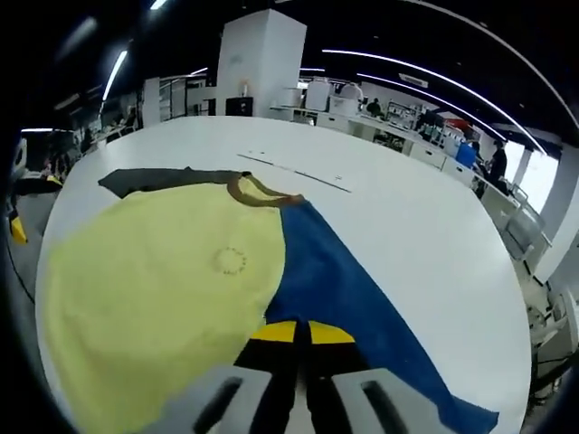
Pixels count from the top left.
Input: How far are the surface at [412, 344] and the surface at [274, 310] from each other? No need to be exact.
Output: Somewhere around 5 inches.
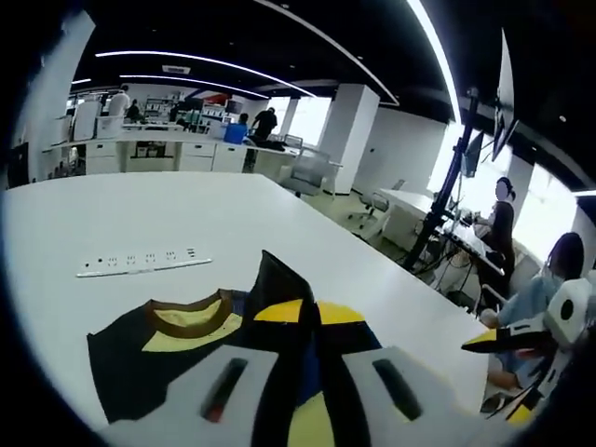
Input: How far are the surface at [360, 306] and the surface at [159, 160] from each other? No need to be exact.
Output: Somewhere around 178 inches.
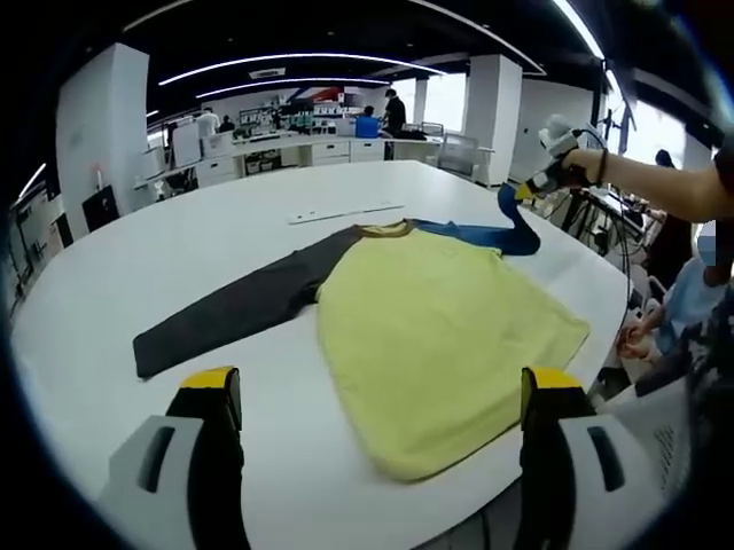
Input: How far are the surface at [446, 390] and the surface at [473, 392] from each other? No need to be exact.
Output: Somewhere around 1 inch.
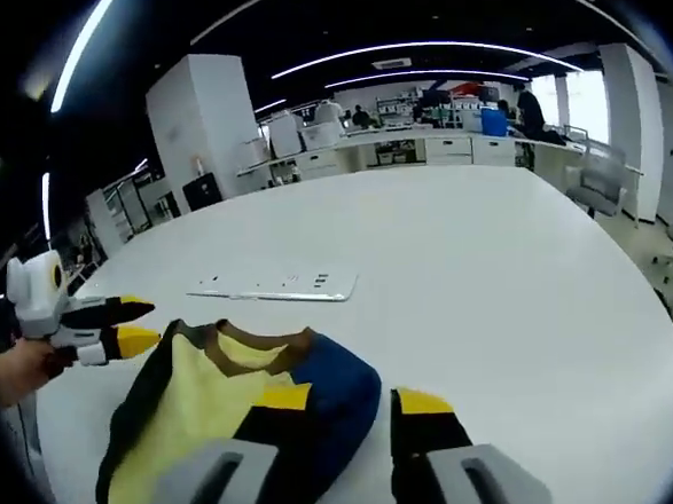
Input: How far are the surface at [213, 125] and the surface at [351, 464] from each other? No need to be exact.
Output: Somewhere around 115 inches.
